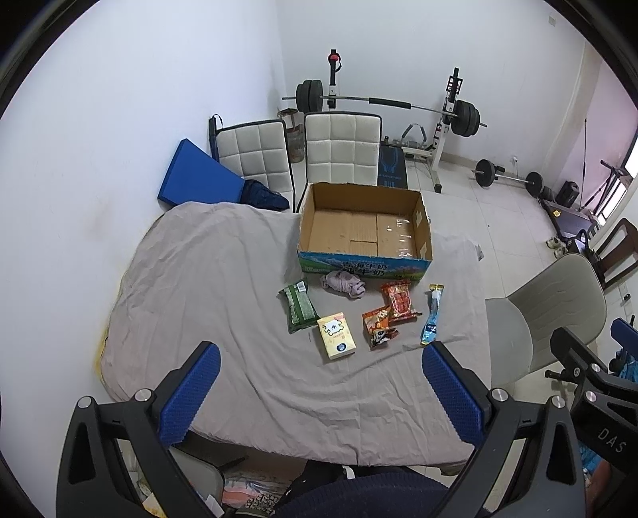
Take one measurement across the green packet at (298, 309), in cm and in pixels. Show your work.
True size ≈ 10.8 cm
Endpoints: (290, 285), (305, 328)
Apparent size = √((305 − 290)² + (328 − 285)²) = 46 px
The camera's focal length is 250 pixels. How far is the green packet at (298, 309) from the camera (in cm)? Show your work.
Distance from the camera = focal length × true size / apparent size = 250 × 10.8 / 46 = 58.7 cm
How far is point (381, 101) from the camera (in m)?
1.47
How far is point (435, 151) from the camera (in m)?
1.82
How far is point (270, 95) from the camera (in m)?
1.47
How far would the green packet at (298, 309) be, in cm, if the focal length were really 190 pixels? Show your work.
Distance from the camera = focal length × true size / apparent size = 190 × 10.8 / 46 = 44.6 cm
